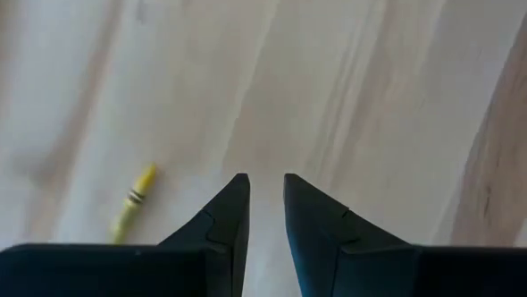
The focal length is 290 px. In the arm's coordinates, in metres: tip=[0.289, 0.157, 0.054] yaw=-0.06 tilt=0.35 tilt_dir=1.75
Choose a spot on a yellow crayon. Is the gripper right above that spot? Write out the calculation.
Yellow crayon: pixel (137, 194)
Going straight down, the gripper lands at: (269, 169)
Gap right in the picture ≈ -0.082 m
Gap up in the picture ≈ -0.017 m
Picture right, in the arm's axes = (cos(yaw), sin(yaw)) = (cos(-0.06), sin(-0.06)) = (0.998, -0.060)
Picture up, in the arm's axes = (-sin(yaw), cos(yaw)) = (0.060, 0.998)
Move = gap right × picture right + gap up × picture up = -0.082 × (0.998, -0.060) + (-0.017) × (0.060, 0.998) = (-0.083, -0.012) m
New position = tip + move = (0.289, 0.157) + (-0.083, -0.012) = (0.206, 0.145) m
Length of the move = √((-0.083)² + (-0.012)²) = 0.084 m
Lined up (within 0.02 m)? 0.084 ≥ 0.02, so no
